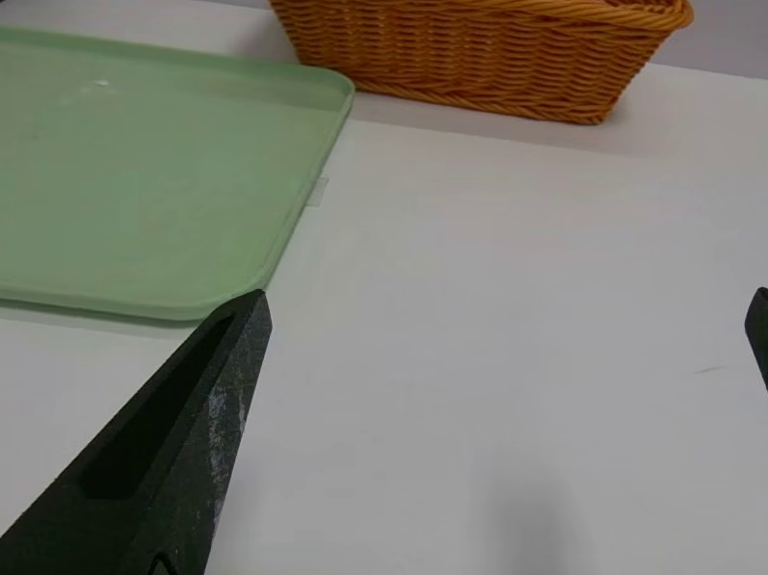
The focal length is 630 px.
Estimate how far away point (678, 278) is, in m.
0.324
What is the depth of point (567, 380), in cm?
26.0
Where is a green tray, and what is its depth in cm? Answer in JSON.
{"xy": [76, 171], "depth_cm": 33.2}
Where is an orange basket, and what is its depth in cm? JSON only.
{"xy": [505, 49], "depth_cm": 40.7}
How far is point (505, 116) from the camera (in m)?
0.449
